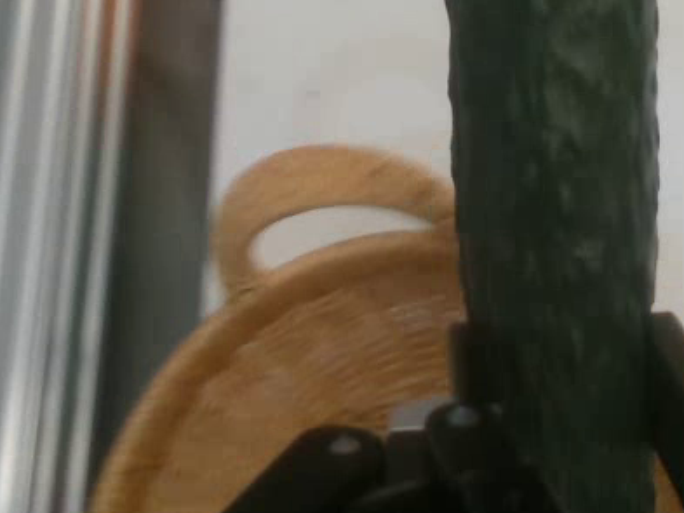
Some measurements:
Q1. please estimate depth for the surface at 599,166
A1. The distance between the lens and the surface at 599,166 is 0.158 m.

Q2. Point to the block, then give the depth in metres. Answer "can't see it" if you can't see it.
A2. can't see it

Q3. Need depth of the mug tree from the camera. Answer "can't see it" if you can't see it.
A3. can't see it

Q4. What depth does the camera see the cucumber at? Answer "can't see it" if you can't see it.
A4. Looking through the camera, the cucumber is about 0.157 m away.

Q5. What's the depth of the surface at 613,148 in this frame?
A5. Looking through the camera, the surface at 613,148 is about 0.158 m away.

